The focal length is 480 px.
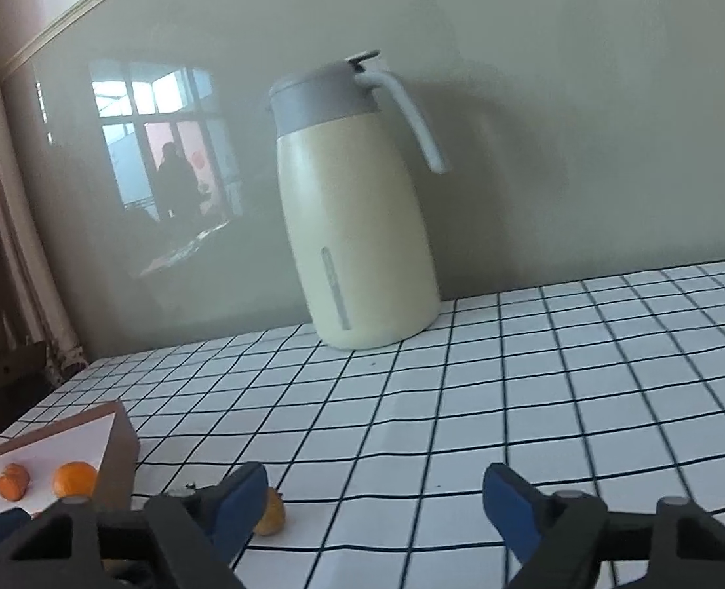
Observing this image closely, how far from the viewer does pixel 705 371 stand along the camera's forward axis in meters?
0.27

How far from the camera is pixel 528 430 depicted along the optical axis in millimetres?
278

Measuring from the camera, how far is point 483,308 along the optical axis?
0.49m

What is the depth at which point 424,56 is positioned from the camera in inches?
19.60

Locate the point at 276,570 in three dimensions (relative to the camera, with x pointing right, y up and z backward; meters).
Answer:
(-0.045, -0.138, -0.215)

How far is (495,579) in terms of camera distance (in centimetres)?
17.8

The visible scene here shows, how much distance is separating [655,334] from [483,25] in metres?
0.37

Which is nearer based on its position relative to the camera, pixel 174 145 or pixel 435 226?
pixel 435 226

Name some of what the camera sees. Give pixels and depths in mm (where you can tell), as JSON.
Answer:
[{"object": "box", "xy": [117, 455], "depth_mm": 310}, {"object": "yellowish fruit", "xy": [271, 514]}]

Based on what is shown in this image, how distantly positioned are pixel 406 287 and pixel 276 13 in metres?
0.38

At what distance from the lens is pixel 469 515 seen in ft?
0.73

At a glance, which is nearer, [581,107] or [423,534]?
[423,534]

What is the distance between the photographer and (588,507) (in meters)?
0.08

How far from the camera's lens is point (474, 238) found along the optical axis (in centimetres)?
54.4

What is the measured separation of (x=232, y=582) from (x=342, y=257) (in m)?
0.39

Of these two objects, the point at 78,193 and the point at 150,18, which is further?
the point at 78,193

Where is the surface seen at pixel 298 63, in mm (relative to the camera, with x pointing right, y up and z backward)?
(-77, 277, -533)

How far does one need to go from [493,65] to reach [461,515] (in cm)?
45.8
